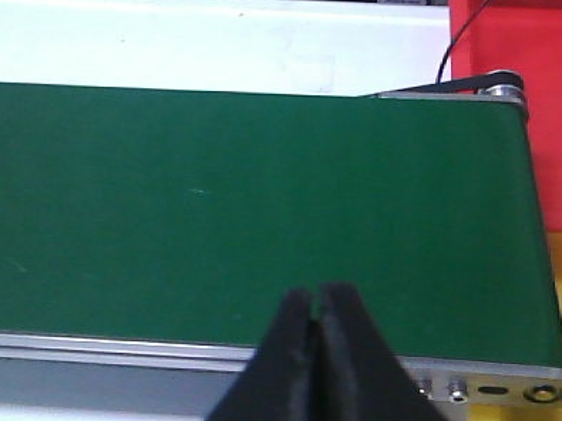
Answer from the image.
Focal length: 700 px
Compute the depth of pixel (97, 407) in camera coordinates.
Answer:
34.9 cm
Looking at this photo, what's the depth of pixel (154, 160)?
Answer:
35.0 cm
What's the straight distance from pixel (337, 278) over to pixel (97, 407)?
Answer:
13.6 cm
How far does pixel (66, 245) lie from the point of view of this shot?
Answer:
32.2 cm
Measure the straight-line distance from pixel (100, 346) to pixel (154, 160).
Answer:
9.8 cm
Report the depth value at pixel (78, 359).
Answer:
30.0 cm
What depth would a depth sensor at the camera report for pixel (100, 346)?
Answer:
29.4 cm
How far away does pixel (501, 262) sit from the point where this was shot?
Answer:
30.3 cm
